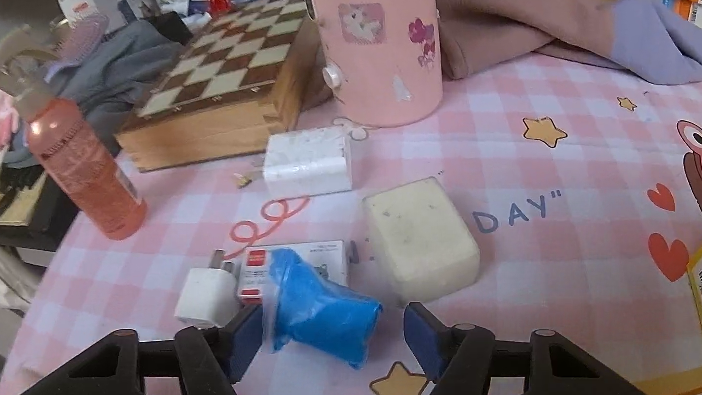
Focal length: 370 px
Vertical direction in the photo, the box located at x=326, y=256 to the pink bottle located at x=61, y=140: up.
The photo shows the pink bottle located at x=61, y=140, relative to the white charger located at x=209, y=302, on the left.
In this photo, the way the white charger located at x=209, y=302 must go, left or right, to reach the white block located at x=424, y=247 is right.
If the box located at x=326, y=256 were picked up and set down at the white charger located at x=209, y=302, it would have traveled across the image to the left.
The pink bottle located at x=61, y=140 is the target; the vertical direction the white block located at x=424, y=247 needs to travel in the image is up.
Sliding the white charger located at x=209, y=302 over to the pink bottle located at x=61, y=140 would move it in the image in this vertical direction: up.
